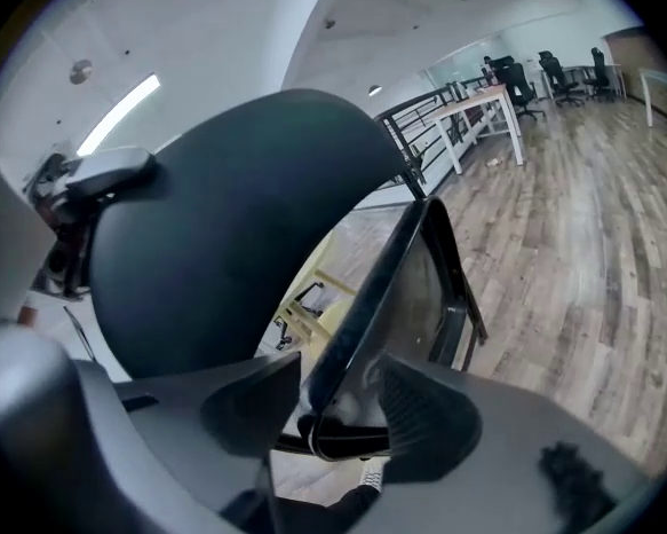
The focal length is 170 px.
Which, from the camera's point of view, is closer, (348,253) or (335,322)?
(335,322)

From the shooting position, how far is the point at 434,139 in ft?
5.854

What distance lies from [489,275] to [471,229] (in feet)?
1.445

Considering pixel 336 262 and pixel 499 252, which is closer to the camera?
pixel 499 252

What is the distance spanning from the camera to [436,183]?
1618mm

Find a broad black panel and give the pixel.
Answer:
(212, 240)

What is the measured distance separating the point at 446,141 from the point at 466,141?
3.797 feet

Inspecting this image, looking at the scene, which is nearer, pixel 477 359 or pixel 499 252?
pixel 477 359

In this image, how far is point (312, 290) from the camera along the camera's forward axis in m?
1.770

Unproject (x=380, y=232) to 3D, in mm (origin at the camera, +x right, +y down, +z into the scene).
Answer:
(515, -386, 1827)

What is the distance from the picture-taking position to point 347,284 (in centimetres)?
153.8

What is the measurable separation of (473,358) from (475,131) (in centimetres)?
362.3

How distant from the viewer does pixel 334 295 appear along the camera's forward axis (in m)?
1.567

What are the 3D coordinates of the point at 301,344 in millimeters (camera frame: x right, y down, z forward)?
(-270, 642, 1345)

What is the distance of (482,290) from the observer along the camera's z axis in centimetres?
70.4

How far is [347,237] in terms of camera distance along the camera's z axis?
90.20 inches

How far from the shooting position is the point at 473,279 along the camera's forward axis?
78.1cm

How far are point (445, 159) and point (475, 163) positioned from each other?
0.429 metres
